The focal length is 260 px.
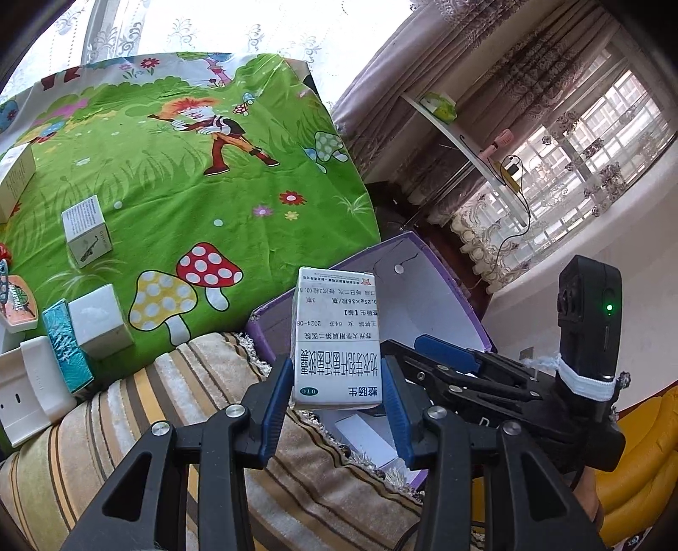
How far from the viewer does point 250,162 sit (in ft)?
1.046

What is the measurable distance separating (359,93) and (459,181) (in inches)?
24.93

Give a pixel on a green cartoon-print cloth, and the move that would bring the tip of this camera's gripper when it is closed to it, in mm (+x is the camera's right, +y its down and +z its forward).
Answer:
(220, 178), offset (-141, -177, 149)

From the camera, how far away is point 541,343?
1045 millimetres

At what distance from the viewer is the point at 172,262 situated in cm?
20.8

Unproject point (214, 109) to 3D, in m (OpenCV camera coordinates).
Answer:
(-0.215, -0.329, 0.347)

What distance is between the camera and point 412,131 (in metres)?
1.161

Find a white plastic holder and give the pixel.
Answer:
[30,394]

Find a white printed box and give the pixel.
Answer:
(87,231)

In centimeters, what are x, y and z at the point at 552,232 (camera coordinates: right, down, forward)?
(134.5, -37.5, 116.3)

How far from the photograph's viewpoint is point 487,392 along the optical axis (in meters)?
0.109

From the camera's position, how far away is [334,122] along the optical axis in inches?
34.56

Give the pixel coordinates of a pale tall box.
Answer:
(16, 178)

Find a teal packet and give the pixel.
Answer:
(67, 345)

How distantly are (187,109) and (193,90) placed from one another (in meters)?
0.091

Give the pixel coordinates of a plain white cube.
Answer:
[99, 320]

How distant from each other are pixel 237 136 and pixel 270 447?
0.418m

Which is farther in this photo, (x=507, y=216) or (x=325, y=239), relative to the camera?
(x=507, y=216)

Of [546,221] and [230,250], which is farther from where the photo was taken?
[546,221]

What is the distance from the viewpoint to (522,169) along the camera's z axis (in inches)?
39.55

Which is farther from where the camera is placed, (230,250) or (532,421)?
(230,250)

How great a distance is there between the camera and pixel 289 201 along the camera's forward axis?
1.030 ft

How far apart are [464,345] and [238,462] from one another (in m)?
0.435
